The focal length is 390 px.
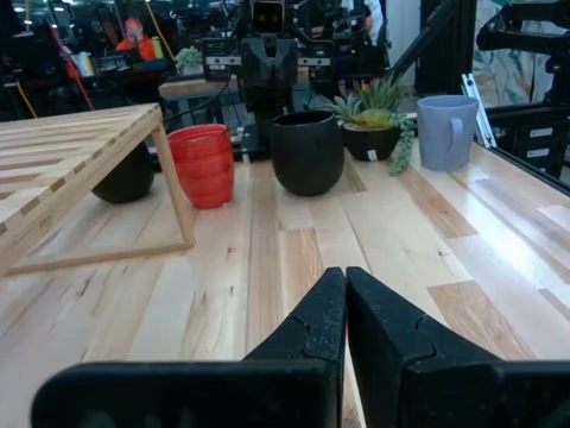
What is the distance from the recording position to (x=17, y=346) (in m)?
0.353

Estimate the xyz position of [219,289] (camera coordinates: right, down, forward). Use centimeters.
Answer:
(-6.6, 7.6, 39.2)

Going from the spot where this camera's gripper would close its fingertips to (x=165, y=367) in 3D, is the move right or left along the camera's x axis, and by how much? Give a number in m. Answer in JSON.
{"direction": "left", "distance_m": 0.028}

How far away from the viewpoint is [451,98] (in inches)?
23.58

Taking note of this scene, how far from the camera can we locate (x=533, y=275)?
34.3 cm

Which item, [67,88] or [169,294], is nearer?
[169,294]

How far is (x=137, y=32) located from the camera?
16.047 ft

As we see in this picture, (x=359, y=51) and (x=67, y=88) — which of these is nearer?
(x=359, y=51)

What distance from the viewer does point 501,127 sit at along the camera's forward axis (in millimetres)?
777

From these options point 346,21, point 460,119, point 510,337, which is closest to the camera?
point 510,337

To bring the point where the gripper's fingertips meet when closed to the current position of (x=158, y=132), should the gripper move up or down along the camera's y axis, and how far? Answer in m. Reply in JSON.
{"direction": "up", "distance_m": 0.106}

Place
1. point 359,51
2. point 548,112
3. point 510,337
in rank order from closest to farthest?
point 510,337
point 548,112
point 359,51

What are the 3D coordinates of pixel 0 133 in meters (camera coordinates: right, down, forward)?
(-0.264, -0.075, 0.371)

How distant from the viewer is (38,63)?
4410 millimetres

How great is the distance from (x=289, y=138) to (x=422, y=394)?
490 millimetres

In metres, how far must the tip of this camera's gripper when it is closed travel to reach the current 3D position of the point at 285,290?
0.272

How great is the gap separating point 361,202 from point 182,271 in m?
0.255

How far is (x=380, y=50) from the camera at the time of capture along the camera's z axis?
3.031 m

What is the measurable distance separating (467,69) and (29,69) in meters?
5.061

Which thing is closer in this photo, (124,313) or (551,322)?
(551,322)

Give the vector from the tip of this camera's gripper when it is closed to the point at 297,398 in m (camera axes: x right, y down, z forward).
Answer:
(-0.015, -0.003, -0.073)

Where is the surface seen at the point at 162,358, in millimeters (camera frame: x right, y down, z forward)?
(-99, 117, 315)

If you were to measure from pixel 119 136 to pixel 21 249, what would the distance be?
147mm

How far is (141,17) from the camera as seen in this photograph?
15.990 ft

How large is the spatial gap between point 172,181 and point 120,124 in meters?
0.119

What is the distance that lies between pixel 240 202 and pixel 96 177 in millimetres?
336

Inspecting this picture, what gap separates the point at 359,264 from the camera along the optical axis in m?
0.397
